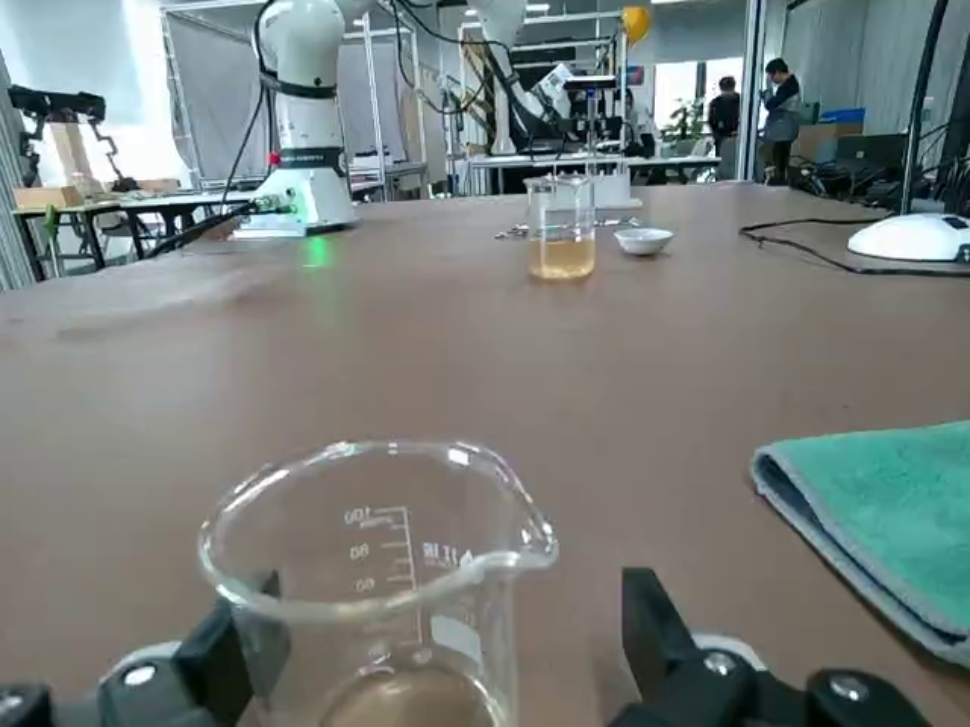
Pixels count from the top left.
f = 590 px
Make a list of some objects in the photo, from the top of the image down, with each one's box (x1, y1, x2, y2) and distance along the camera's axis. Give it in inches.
clear glass beaker: [526, 174, 596, 280], 23.7 in
cardboard box: [14, 186, 83, 209], 108.5 in
white computer mouse: [849, 214, 970, 264], 23.9 in
small white bowl: [614, 227, 674, 256], 27.3 in
green cloth: [752, 421, 970, 665], 7.8 in
clear glass beaker: [199, 441, 558, 727], 5.8 in

